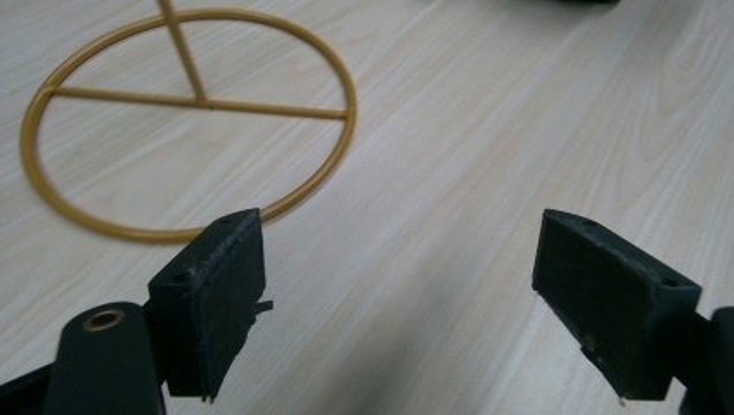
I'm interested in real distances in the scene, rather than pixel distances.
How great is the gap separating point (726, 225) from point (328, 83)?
0.692ft

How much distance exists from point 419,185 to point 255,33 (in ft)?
0.477

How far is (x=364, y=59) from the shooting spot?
0.736 feet

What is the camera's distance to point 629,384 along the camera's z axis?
0.225 ft

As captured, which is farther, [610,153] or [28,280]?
[610,153]

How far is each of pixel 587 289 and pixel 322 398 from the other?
0.309 ft

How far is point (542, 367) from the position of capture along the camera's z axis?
14.0 cm

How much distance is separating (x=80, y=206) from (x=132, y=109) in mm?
59

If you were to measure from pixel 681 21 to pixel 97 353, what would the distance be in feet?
1.219

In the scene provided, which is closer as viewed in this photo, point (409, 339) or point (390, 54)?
point (409, 339)

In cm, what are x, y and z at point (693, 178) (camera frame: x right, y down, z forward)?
(16.8, -1.5, 19.2)

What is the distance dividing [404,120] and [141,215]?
0.134 m

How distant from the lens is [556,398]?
0.440 feet

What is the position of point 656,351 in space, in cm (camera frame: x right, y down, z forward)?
(5.1, 2.5, 6.6)

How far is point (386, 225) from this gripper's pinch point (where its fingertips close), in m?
0.054

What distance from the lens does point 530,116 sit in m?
0.208

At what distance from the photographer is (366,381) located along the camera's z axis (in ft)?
0.439

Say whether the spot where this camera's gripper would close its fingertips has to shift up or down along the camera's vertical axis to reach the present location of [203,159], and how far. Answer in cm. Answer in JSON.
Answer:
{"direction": "up", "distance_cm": 3.0}

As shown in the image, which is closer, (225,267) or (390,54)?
(225,267)

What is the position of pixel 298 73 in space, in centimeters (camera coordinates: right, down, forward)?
(-3.9, -7.7, 21.5)

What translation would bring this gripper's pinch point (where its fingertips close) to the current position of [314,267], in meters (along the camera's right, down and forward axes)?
(-0.031, 0.017, 0.042)

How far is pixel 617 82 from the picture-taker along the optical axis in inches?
8.98

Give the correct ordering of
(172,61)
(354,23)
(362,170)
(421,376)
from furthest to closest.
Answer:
(354,23), (172,61), (362,170), (421,376)

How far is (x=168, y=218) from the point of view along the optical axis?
16.2cm

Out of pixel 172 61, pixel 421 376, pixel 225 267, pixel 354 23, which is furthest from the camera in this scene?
pixel 354 23

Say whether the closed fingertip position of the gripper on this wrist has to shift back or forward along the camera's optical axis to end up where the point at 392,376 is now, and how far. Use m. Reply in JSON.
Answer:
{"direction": "forward", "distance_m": 0.022}

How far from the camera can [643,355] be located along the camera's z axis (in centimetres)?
6.6
